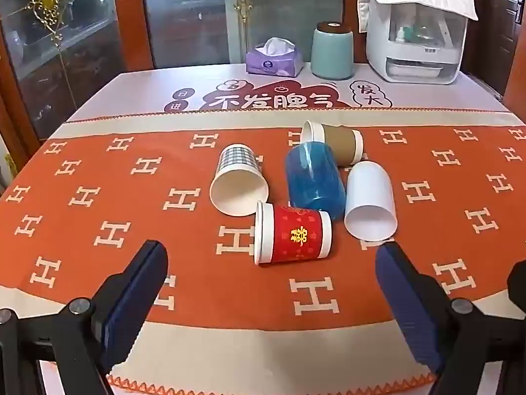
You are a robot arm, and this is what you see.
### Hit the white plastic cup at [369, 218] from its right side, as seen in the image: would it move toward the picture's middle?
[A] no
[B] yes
B

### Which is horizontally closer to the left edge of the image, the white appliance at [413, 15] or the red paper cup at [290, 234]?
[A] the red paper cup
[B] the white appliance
A

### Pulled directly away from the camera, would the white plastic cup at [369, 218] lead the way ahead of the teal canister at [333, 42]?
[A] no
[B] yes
A

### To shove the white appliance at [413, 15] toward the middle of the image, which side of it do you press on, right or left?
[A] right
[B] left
A

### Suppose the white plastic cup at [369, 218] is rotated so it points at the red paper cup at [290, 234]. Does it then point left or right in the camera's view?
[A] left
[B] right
A

